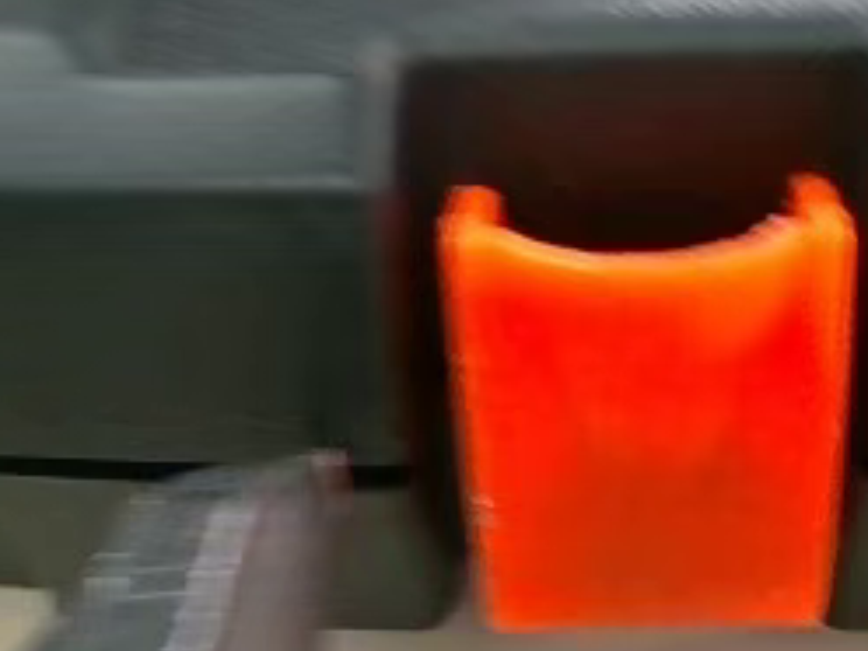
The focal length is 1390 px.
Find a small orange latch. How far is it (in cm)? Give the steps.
Position in the image: (652, 397)
Edges: (458, 411), (850, 399)
Span in pixels = √((850 − 458)² + (411 − 399)²) = 392 px
Real span ≈ 2.8 cm
Depth = focal length × real span / span in pixels = 1390 × 2.8 / 392 = 9.9 cm
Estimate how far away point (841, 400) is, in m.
0.100
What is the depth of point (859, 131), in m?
0.097
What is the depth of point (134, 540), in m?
0.092
